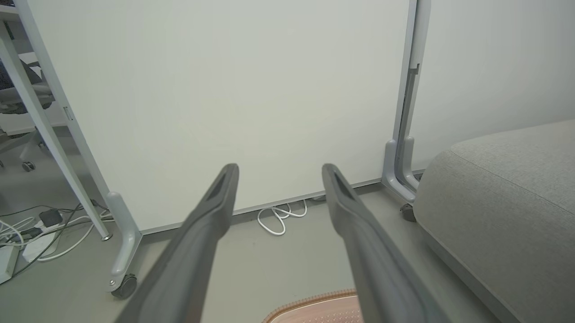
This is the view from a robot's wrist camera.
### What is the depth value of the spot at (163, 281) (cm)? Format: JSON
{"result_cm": 5.5}

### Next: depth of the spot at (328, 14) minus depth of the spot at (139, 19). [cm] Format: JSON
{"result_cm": 9.1}

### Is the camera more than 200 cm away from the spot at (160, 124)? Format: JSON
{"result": false}

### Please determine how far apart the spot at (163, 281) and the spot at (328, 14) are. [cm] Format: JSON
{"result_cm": 69.3}

